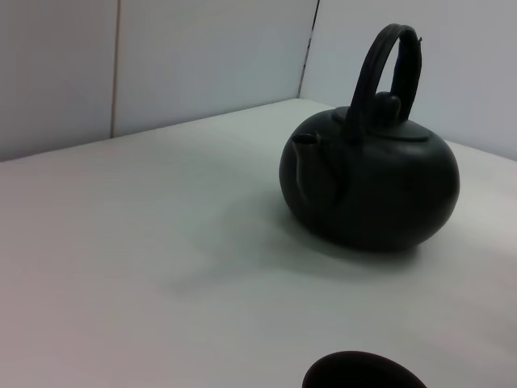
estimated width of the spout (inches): 0.8
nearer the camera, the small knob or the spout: spout
